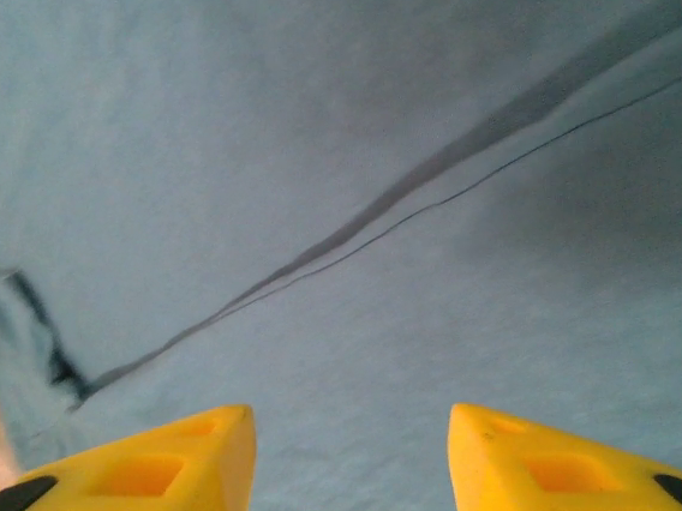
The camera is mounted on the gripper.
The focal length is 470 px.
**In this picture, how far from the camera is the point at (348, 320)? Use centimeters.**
16.1

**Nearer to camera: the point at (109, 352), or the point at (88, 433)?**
point at (109, 352)

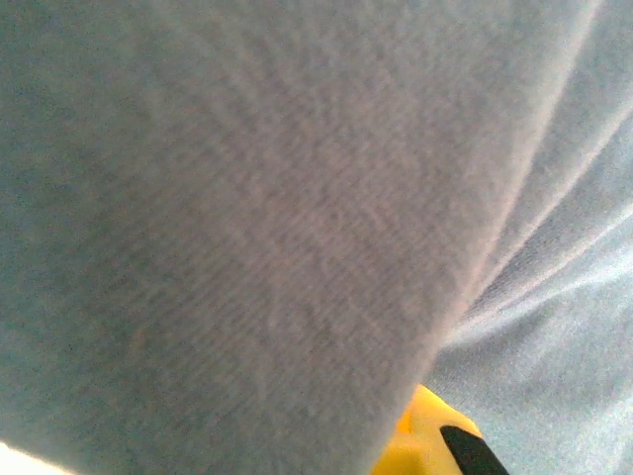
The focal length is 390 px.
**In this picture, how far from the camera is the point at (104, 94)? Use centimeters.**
6.9

